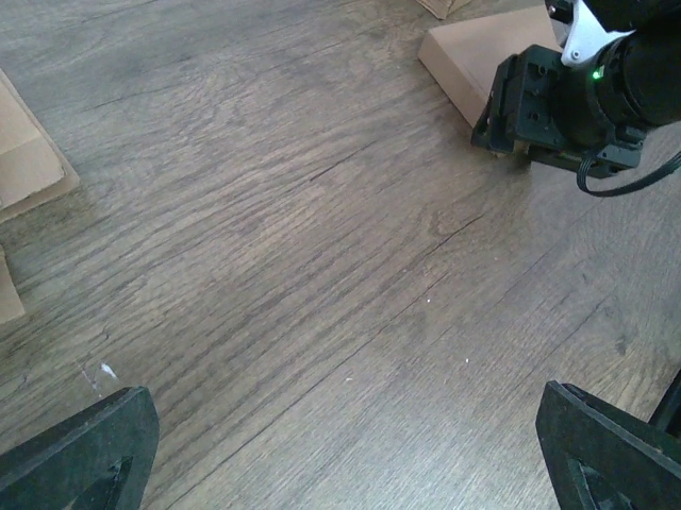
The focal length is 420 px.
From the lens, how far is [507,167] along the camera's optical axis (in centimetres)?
37.8

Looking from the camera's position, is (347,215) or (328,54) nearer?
(347,215)

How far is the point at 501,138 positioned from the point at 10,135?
0.342m

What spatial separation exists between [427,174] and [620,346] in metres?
0.205

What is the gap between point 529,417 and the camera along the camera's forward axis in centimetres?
28.3

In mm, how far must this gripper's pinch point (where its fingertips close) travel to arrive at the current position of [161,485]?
184

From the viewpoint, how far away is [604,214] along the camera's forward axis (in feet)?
1.248

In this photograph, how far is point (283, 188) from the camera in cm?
31.9

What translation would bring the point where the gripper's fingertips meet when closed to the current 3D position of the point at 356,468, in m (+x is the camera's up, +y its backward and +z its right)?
(-0.090, -0.152, 0.007)

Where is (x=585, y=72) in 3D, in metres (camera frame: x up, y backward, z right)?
(0.113, -0.251, 0.147)

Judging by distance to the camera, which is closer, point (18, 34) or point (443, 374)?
point (443, 374)

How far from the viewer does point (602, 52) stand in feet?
0.794

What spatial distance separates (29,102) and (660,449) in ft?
1.304

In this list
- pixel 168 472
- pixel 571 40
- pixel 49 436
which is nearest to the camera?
pixel 49 436

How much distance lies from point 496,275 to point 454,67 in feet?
0.645

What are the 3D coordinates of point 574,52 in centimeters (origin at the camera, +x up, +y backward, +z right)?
(13.9, -27.8, 15.4)

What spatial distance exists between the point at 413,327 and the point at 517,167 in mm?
194

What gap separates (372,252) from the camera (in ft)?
1.023

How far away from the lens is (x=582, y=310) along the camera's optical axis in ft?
1.081

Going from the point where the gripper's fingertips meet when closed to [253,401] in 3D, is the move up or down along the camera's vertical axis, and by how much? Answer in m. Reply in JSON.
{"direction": "down", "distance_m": 0.051}

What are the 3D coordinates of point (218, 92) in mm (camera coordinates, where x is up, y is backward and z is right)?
(138, -345, -105)

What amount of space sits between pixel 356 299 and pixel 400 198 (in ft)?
0.318

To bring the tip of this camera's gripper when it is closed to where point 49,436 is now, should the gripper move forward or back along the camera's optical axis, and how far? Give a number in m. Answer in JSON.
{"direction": "back", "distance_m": 0.027}

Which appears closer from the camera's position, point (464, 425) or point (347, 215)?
point (464, 425)

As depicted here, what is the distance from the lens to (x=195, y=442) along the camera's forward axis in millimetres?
235

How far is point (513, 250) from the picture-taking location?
34.0 centimetres

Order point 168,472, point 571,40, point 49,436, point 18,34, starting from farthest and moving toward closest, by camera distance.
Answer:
point 18,34
point 571,40
point 168,472
point 49,436
